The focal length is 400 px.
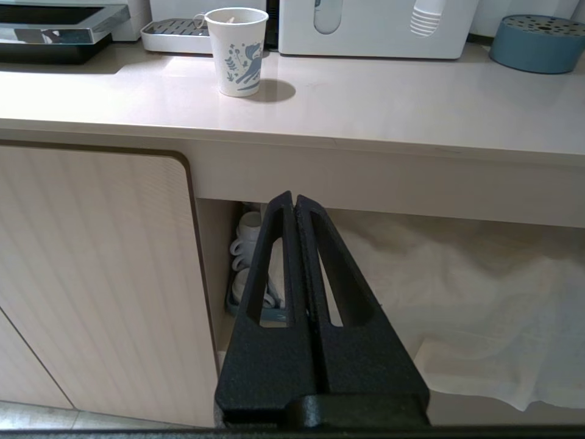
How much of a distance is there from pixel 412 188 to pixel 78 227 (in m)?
0.46

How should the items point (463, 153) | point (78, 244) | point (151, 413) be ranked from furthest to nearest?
point (151, 413), point (78, 244), point (463, 153)

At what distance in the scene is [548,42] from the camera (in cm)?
58.7

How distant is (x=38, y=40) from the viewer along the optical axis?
0.52 meters

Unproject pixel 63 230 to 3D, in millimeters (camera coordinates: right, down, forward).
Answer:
(-336, 16, 557)

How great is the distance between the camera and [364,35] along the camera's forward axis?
608mm

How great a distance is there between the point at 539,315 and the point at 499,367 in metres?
0.12

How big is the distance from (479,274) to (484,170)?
325 mm

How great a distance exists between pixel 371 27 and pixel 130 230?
46.0 cm

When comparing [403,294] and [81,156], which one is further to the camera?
[403,294]

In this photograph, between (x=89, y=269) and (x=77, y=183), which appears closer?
(x=77, y=183)

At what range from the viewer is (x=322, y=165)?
0.47 metres

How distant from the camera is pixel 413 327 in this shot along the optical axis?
0.80m

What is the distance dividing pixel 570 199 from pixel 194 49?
54.6 centimetres

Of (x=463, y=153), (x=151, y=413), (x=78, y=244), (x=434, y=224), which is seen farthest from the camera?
(x=151, y=413)

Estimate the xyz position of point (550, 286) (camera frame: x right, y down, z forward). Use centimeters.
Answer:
(44.4, 11.6, 72.3)

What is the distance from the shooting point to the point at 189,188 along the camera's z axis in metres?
0.49

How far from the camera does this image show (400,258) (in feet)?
2.46

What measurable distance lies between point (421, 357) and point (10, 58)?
0.87m

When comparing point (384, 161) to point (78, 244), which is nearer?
point (384, 161)

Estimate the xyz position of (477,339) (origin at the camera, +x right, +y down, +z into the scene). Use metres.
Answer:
(0.344, 0.225, 0.770)

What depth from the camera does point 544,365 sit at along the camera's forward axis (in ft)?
2.49

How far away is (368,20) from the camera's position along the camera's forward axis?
1.951 feet
